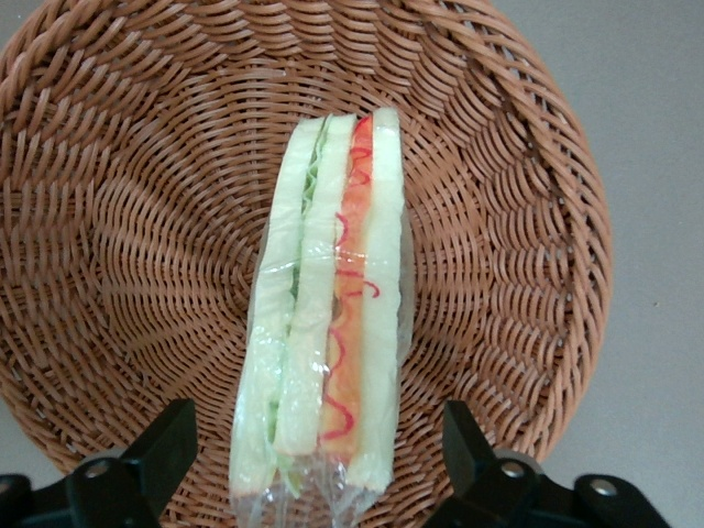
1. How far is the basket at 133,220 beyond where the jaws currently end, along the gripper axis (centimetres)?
7.8 centimeters
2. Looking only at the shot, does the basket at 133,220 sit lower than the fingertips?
no
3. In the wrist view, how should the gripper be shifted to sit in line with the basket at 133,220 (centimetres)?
10.6 centimeters to the left and 6.7 centimeters up
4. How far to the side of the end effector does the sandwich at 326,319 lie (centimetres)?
0.3 centimeters to the right
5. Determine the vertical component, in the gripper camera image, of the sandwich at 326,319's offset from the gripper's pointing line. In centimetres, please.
4.1 centimeters up
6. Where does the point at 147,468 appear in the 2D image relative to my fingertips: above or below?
below
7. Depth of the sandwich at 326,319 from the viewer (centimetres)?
13.6 centimeters
